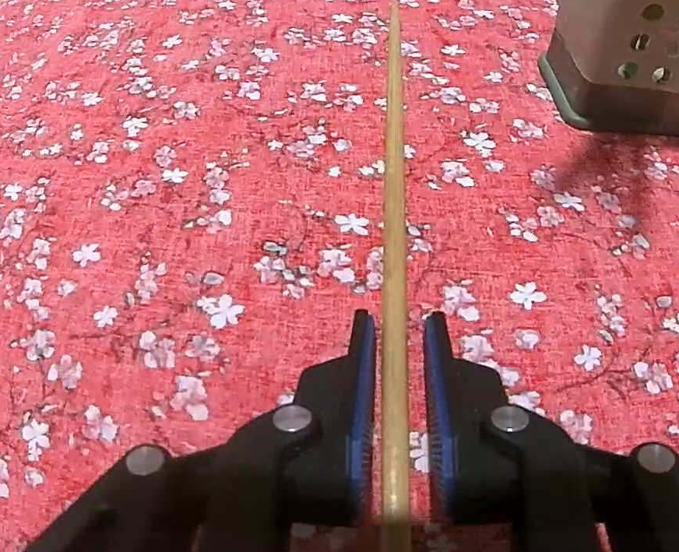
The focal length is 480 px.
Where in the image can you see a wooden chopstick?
(393, 188)

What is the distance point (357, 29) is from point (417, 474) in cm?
20.2

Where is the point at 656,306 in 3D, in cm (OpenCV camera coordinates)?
(10.2, 1.3, 13.1)

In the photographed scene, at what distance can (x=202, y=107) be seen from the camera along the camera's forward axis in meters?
0.187

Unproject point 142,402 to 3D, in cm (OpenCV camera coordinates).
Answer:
(-5.5, 3.6, 12.3)

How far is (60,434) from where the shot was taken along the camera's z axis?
0.117 m

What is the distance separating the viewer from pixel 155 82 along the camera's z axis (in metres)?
0.198

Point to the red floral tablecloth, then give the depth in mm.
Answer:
(88, 188), 165 mm

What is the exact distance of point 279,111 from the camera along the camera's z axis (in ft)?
0.604

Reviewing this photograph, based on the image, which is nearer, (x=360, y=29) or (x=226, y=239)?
(x=226, y=239)

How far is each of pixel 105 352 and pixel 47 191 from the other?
0.080 m

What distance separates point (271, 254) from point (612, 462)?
0.363 feet

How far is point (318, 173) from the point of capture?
165mm

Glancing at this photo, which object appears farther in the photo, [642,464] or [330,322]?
[330,322]

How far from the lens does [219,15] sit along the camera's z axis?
22.8 cm

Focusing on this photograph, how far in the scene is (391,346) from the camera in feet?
0.367

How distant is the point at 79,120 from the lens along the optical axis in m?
0.187

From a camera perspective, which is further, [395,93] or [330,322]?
[395,93]

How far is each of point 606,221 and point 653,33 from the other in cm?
7.7
